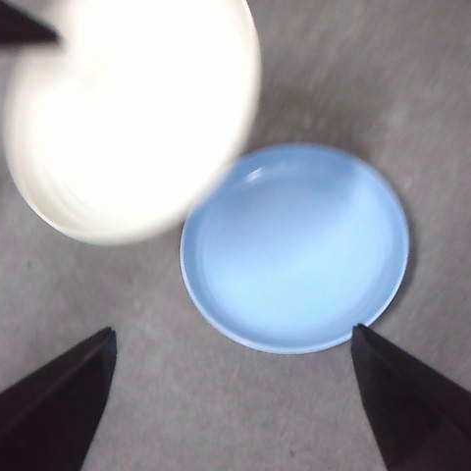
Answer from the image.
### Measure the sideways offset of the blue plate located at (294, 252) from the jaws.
57 mm to the right

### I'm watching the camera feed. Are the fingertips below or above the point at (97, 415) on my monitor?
above

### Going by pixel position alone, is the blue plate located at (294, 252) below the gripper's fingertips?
no

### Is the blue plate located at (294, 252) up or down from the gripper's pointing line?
down

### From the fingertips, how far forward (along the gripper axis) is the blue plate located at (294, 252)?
roughly 272 mm

